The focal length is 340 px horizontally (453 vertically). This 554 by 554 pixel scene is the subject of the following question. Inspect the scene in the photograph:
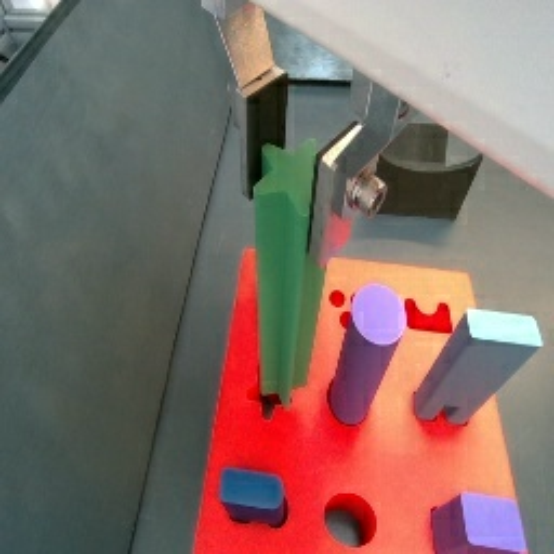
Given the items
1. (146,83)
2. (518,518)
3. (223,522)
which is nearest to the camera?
(518,518)

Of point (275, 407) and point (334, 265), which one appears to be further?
point (334, 265)

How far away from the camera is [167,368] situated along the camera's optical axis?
1.122ft

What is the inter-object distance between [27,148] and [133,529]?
26.3cm

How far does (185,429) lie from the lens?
0.32 meters

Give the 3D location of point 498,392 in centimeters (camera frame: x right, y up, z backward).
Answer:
(22.7, -8.5, -33.4)

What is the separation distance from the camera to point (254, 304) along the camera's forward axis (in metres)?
0.33

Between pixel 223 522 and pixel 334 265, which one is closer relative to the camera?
pixel 223 522

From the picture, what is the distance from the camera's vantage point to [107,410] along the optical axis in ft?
0.95

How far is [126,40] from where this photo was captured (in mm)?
413

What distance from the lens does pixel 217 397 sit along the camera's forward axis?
0.34 meters

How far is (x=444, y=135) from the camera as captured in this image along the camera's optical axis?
1.545 feet

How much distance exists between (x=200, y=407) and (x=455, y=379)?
22.5 centimetres

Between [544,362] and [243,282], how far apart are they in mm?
317

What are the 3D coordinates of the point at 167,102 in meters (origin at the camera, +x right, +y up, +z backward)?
(-0.134, 0.172, -0.438)

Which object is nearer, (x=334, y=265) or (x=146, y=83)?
(x=334, y=265)

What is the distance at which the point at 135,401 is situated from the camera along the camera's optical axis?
0.31m

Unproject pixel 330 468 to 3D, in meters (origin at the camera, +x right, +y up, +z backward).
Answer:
(0.046, -0.109, -0.259)

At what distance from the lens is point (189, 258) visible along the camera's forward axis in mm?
400

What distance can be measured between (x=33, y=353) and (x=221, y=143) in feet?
1.11

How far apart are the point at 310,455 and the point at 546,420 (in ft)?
0.79

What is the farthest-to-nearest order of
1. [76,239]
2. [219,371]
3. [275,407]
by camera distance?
[219,371] → [76,239] → [275,407]

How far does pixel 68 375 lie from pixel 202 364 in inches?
4.87
